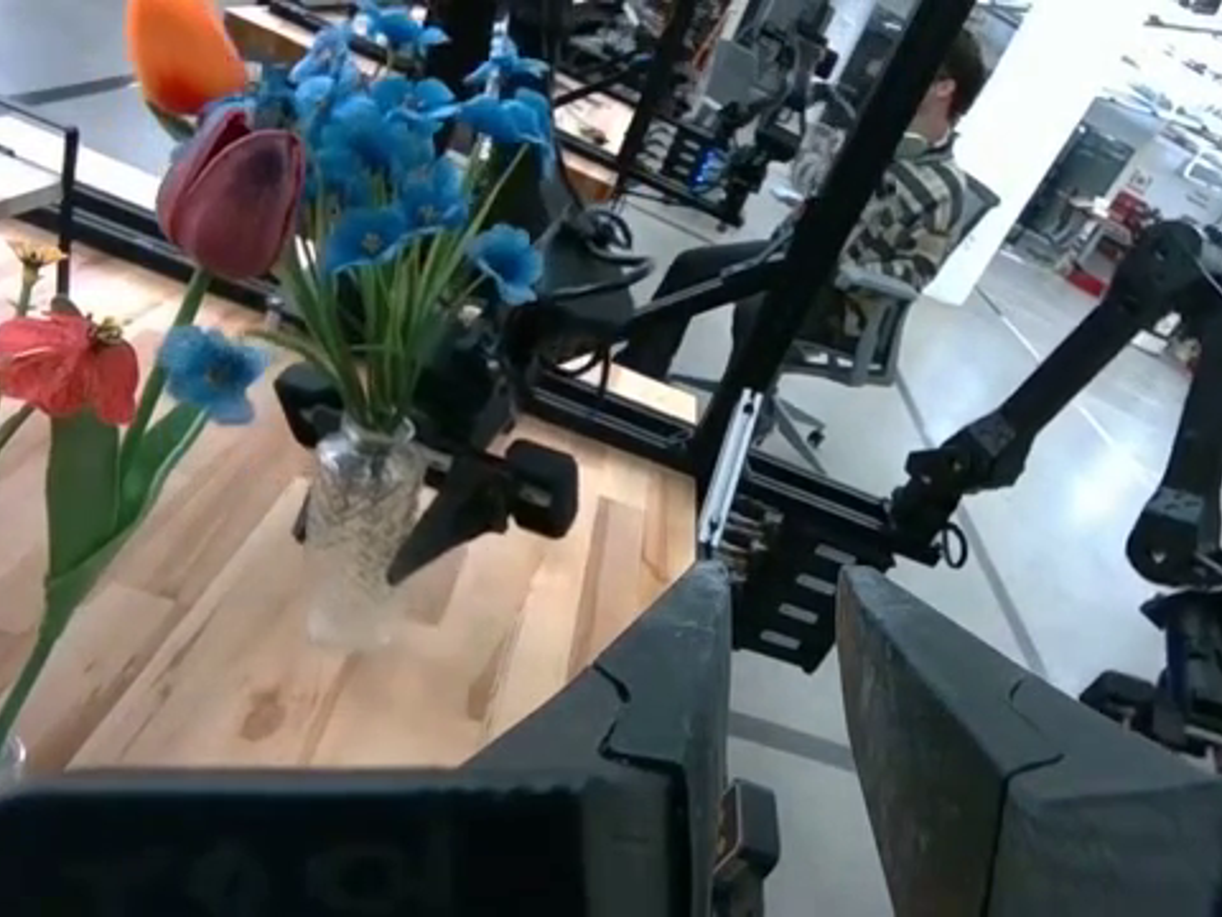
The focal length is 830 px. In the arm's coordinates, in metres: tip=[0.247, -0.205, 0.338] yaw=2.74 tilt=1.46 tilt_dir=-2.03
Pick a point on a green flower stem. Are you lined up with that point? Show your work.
Green flower stem: at (128, 454)
Going straight down, the gripper lands: below the picture
Gap right in the picture ≈ -0.149 m
Gap up in the picture ≈ 0.137 m
Picture right, in the arm's axes = (cos(yaw), sin(yaw)) = (cos(2.74), sin(2.74)) = (-0.920, 0.391)
Picture up, in the arm's axes = (-sin(yaw), cos(yaw)) = (-0.391, -0.920)
Move = gap right · picture right + gap up · picture up = -0.149 · (-0.920, 0.391) + 0.137 · (-0.391, -0.920) = (0.084, -0.184) m
New position = tip + move = (0.247, -0.205) + (0.084, -0.184) = (0.331, -0.389) m
Distance to move = √(0.084² + (-0.184)²) = 0.202 m
Lined up (within 0.02 m)? 0.202 ≥ 0.02, so no
